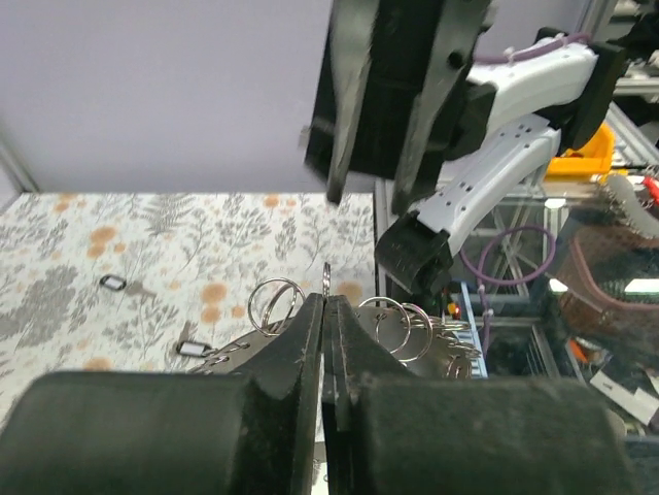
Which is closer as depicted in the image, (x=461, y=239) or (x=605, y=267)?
(x=461, y=239)

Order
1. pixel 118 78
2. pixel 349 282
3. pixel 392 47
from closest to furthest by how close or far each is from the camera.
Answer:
1. pixel 392 47
2. pixel 349 282
3. pixel 118 78

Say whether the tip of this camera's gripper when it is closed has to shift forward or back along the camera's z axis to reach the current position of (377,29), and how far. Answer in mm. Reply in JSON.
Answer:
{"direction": "forward", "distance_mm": 44}

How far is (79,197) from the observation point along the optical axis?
2.583 feet

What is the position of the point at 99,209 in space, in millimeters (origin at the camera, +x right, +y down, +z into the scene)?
(-442, -82, 755)

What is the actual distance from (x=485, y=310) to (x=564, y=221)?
10.54 inches

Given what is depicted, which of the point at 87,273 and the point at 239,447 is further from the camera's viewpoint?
the point at 87,273

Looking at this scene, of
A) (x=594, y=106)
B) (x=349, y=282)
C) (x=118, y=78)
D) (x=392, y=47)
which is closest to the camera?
(x=392, y=47)

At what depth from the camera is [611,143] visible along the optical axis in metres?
0.74

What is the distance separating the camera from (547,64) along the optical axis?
0.39 m

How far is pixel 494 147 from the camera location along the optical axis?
483 millimetres

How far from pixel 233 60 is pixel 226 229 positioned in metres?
0.28

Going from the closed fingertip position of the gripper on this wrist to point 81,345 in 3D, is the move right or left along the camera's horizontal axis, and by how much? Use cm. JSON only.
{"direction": "left", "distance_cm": 33.9}

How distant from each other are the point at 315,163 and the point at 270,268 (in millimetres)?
442

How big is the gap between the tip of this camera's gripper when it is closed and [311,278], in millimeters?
469

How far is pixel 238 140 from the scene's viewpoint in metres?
0.76

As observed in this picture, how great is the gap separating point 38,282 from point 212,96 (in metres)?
0.42

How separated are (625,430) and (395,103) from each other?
0.46 meters

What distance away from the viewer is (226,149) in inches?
30.32

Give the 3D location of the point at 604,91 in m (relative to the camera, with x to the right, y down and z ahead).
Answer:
(0.304, -0.180, 0.441)

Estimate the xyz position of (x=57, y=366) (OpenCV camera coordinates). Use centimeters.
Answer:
(-36.3, 15.0, 52.3)

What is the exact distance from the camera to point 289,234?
0.69m

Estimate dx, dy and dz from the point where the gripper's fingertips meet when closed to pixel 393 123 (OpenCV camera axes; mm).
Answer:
(36, -86, 60)

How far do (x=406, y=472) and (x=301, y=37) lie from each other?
0.70 metres

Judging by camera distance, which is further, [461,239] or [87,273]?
[87,273]

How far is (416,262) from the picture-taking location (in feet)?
1.48

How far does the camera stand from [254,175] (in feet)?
2.66
